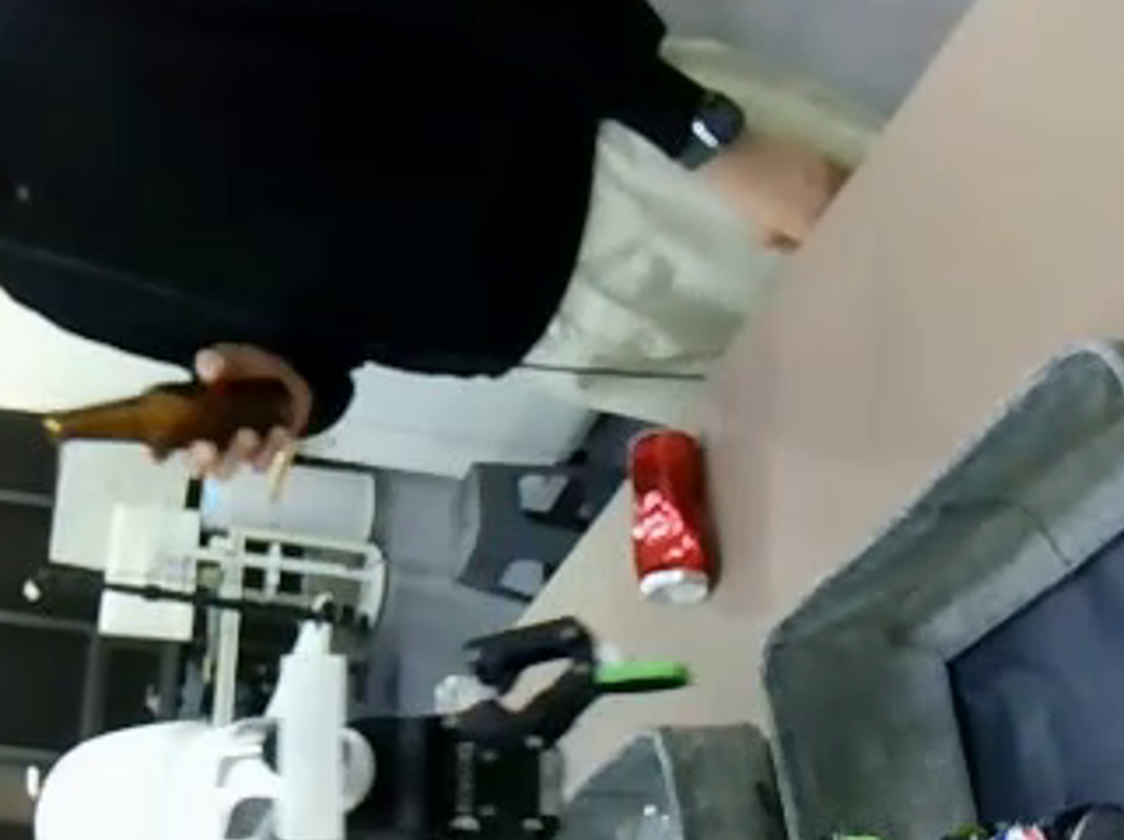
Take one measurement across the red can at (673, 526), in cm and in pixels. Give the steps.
Actual size: about 12.7 cm
Opposite edges: (669, 431), (677, 599)
Size in the image = sqrt((677 - 669)^2 + (599 - 431)^2) = 168 px
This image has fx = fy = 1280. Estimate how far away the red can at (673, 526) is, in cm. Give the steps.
Distance = focal length * actual size / size in the image = 1280 * 12.7 / 168 = 96.8 cm
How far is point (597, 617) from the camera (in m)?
1.126
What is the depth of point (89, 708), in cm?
632.7
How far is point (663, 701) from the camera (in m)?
0.976
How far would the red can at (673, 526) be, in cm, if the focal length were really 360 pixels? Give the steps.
Distance = focal length * actual size / size in the image = 360 * 12.7 / 168 = 27.2 cm
